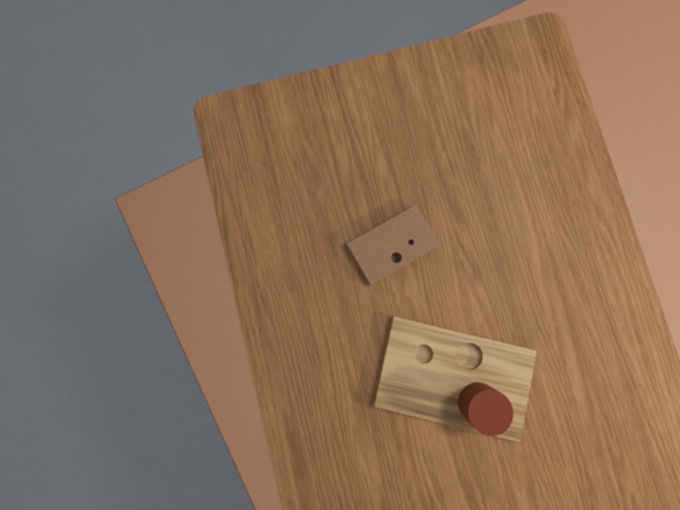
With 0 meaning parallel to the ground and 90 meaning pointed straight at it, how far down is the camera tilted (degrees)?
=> 84°
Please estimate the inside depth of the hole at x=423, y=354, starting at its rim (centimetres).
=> 0.6 centimeters
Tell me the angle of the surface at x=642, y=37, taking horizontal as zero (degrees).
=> 0°
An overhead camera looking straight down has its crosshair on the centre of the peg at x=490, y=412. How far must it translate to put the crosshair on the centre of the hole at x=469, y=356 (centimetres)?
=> 4.1 centimeters
